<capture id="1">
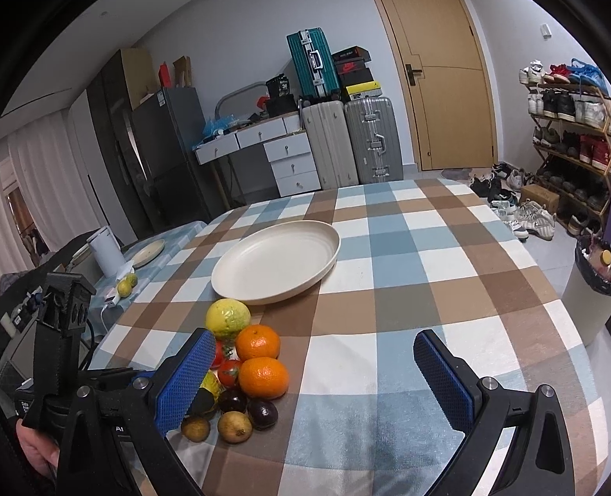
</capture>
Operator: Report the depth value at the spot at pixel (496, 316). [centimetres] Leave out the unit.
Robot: 17.5
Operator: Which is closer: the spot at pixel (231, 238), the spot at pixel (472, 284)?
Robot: spot at pixel (472, 284)
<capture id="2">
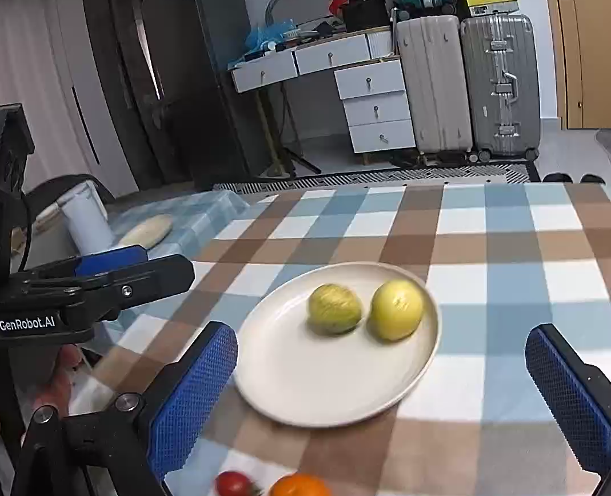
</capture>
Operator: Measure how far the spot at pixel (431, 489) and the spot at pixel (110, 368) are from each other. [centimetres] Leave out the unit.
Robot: 40.7
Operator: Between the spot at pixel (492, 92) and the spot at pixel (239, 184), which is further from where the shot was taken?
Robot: spot at pixel (239, 184)
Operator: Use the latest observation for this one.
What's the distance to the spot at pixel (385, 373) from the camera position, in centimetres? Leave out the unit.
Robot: 28.1
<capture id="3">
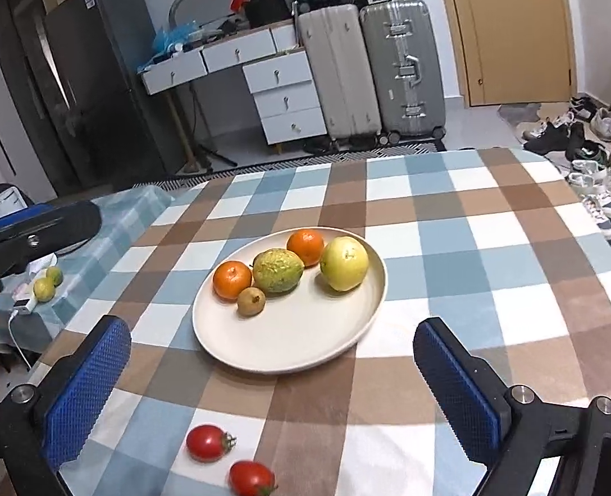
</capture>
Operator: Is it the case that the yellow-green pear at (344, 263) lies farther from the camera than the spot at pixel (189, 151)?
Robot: no
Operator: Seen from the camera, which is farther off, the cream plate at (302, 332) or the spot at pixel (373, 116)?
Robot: spot at pixel (373, 116)
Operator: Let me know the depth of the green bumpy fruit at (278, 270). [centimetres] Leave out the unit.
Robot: 33.9
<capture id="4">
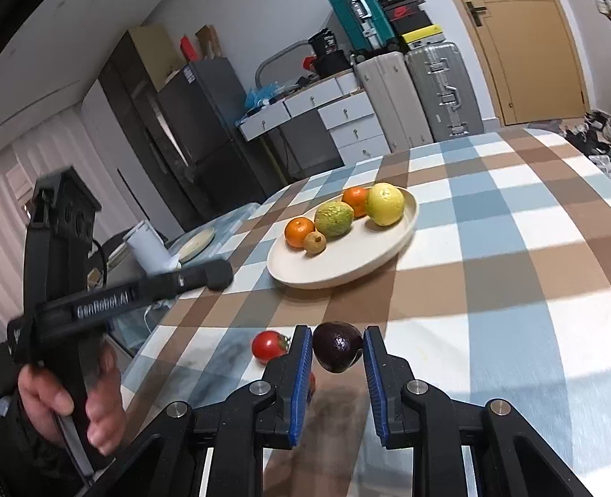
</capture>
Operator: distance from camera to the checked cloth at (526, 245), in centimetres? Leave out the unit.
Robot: 19.2
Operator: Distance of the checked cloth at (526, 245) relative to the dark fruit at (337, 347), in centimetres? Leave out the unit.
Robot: 20.5
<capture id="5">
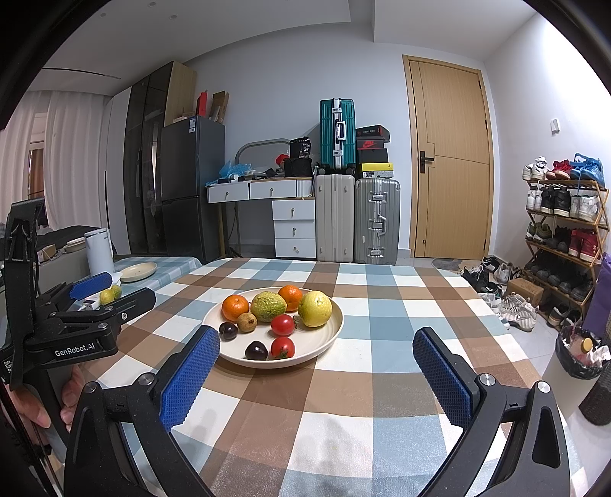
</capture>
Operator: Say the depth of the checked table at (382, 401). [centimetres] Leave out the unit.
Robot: 19.7
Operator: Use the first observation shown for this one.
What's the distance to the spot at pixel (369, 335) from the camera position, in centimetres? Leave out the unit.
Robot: 21.1
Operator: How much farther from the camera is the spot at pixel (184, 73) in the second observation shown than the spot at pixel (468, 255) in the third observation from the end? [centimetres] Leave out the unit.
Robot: 161.0
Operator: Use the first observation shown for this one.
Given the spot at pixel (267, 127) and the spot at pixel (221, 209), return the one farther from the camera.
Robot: spot at pixel (221, 209)
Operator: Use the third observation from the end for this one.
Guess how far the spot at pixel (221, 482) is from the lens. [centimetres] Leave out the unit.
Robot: 21.0
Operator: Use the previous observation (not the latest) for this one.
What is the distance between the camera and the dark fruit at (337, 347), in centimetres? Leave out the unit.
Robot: 12.1
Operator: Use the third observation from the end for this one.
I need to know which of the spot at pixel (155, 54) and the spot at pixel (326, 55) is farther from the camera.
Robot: spot at pixel (155, 54)
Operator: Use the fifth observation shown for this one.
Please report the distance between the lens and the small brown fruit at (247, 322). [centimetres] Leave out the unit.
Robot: 30.4
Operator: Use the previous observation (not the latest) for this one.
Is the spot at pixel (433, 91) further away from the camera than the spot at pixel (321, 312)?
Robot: yes
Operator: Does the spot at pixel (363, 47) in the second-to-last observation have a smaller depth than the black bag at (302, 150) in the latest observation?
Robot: yes
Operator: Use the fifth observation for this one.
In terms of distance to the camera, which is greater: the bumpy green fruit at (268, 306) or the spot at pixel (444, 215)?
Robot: spot at pixel (444, 215)
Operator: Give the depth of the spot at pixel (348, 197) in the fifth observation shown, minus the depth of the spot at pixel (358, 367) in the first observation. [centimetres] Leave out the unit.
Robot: 153.1
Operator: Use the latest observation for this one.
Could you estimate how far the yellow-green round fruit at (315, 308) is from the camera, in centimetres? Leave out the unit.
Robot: 31.1
